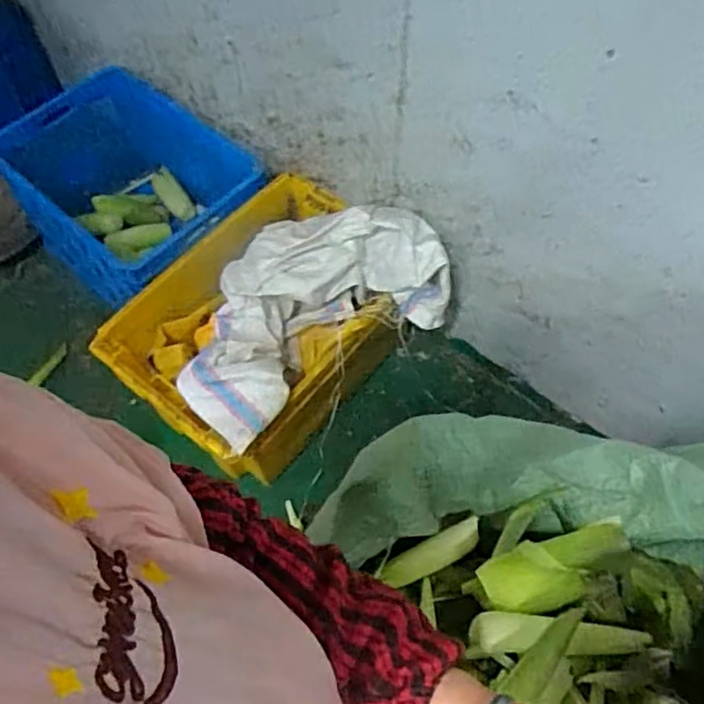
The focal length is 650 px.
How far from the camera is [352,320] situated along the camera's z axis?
4.271 feet

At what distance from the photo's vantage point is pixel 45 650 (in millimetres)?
216

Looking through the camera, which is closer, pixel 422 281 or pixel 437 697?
pixel 437 697

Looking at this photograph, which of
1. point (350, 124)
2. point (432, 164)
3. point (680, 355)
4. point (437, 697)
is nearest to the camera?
point (437, 697)

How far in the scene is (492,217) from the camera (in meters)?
1.218

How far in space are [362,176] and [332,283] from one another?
334 mm

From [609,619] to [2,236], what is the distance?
6.777 ft

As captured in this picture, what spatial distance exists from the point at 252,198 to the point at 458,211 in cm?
54.1

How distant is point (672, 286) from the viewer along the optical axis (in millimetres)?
1048

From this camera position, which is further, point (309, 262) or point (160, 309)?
point (160, 309)

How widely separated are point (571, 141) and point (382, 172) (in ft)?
1.601

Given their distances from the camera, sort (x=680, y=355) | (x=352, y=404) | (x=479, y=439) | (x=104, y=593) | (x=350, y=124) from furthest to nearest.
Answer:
(x=352, y=404)
(x=350, y=124)
(x=680, y=355)
(x=479, y=439)
(x=104, y=593)

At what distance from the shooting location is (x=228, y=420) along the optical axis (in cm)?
122.9

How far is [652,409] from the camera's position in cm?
124.6

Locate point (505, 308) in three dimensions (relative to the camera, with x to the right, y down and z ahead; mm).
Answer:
(327, -93, 1380)

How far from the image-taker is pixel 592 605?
2.507 ft

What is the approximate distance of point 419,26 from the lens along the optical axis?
1044 mm

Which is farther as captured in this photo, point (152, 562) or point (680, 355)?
point (680, 355)

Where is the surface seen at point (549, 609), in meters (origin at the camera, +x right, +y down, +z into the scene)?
(0.231, 0.301, 0.750)

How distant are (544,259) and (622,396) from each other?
0.330 meters

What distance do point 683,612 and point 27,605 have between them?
1.006m

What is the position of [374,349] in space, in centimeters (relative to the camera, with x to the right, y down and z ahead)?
(5.3, -0.5, 150.5)

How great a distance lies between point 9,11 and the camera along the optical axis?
7.715 feet
